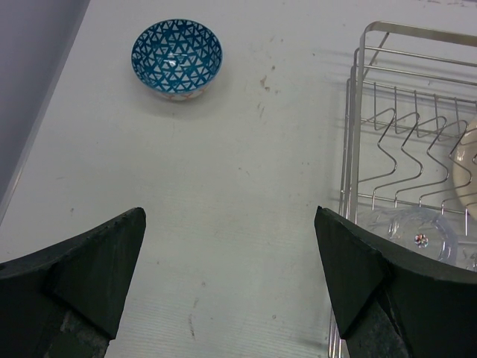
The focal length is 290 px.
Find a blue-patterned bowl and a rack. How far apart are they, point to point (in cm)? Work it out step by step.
Blue-patterned bowl: pixel (176, 57), depth ~ 42.0 cm
Rack: pixel (411, 86), depth ~ 44.2 cm
Difference across the image ~ 35.8 cm
Depth difference = 44.2 - 42.0 = 2.2 cm
Distance = sqrt(difference across the image**2 + depth difference**2) = sqrt(35.8**2 + 2.2**2) = 35.9 cm
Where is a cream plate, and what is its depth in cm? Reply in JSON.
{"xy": [464, 168], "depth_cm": 39.2}
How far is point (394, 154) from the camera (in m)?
0.407
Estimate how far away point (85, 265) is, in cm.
9.0
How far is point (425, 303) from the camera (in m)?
0.066
